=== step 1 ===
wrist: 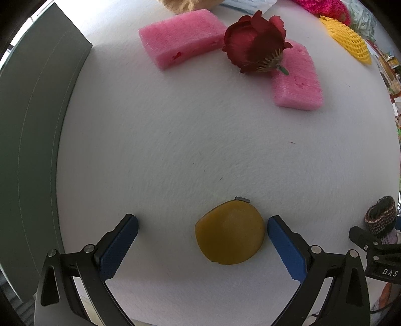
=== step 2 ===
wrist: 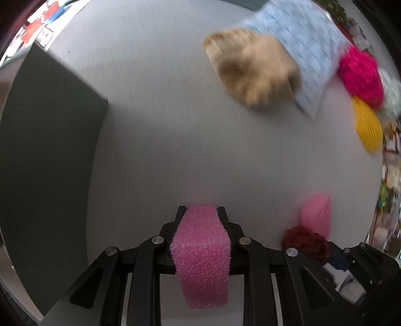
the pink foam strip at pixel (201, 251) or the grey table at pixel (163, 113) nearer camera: pink foam strip
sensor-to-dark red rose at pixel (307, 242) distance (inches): 4.0
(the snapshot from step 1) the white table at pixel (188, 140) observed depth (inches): 4.3
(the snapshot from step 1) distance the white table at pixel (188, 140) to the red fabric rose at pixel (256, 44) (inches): 3.5
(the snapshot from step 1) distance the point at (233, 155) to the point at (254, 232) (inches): 2.3
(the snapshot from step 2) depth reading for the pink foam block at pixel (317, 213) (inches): 4.4
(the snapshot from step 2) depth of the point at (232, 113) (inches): 4.4
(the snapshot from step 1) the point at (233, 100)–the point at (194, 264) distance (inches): 5.3
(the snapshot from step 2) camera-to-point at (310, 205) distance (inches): 4.8
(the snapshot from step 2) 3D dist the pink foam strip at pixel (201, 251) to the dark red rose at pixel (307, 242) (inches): 4.1
